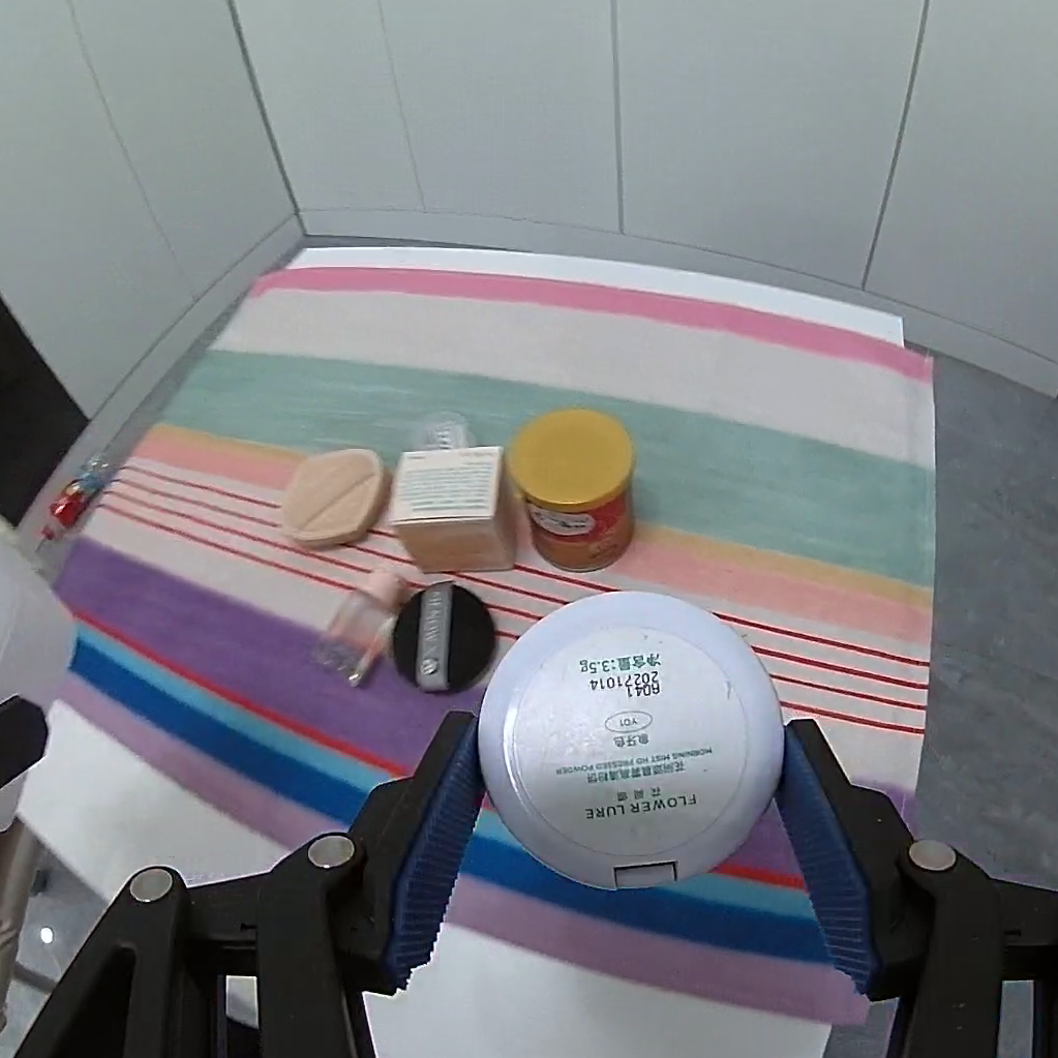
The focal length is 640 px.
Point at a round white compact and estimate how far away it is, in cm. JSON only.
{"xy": [630, 723], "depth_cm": 11.0}
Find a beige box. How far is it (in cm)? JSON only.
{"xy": [452, 499], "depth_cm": 29.1}
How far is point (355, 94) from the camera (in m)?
0.980
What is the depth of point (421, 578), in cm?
32.9
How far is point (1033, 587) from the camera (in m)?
0.824
